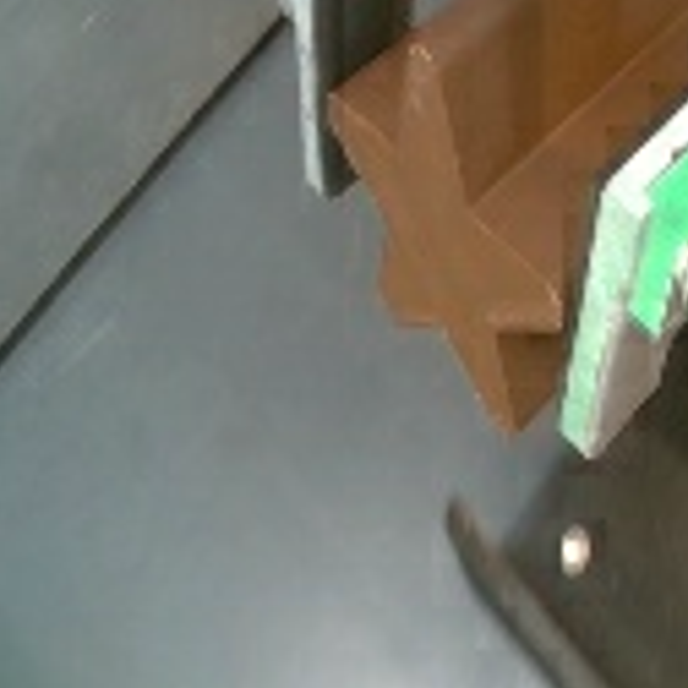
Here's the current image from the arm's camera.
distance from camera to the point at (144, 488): 35.6 cm.
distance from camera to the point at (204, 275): 38.2 cm.
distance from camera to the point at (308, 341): 35.8 cm.
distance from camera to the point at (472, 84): 13.0 cm.
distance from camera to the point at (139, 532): 35.1 cm.
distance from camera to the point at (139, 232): 39.9 cm.
